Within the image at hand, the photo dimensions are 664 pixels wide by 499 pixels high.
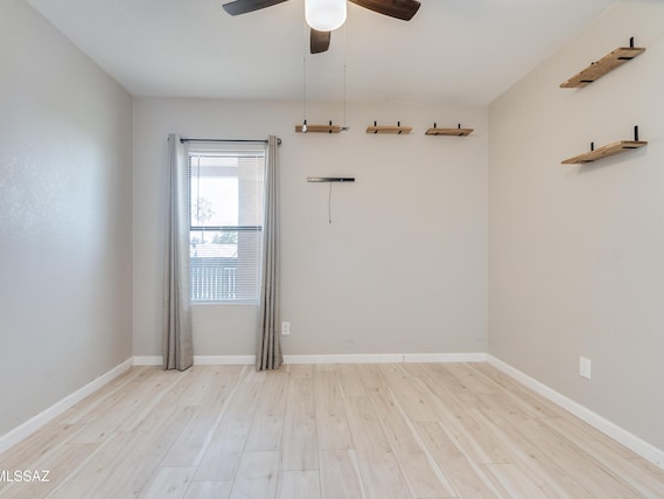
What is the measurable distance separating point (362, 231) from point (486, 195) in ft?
4.46

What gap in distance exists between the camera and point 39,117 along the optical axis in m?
2.00

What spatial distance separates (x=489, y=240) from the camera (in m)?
3.38

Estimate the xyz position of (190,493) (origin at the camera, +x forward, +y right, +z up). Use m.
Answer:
(1.49, -0.67, -1.16)

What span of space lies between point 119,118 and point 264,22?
68.7 inches

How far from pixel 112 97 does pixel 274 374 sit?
290 centimetres

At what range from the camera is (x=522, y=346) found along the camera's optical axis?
287 centimetres

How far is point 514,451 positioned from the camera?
1.87 m

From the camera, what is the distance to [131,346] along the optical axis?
3098 mm

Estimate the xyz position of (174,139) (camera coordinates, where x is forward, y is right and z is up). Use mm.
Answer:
(3048, -1533, 1065)

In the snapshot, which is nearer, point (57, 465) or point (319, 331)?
point (57, 465)

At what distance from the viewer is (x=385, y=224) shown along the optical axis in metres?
3.33

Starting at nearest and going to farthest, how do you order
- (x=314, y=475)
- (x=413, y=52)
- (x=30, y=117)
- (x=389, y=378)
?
(x=314, y=475), (x=30, y=117), (x=413, y=52), (x=389, y=378)

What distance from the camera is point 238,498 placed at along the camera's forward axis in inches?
58.1

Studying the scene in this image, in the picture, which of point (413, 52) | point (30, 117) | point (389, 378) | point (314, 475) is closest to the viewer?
point (314, 475)

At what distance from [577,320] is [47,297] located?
11.9 ft

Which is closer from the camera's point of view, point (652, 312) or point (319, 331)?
point (652, 312)

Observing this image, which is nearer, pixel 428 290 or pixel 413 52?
pixel 413 52

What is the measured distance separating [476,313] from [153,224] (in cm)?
343

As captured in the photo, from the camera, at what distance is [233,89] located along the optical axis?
298cm

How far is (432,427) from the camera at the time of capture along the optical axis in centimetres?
212

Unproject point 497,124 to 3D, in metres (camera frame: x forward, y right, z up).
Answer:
(3.23, 1.64, 1.24)

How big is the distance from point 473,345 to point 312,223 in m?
2.11
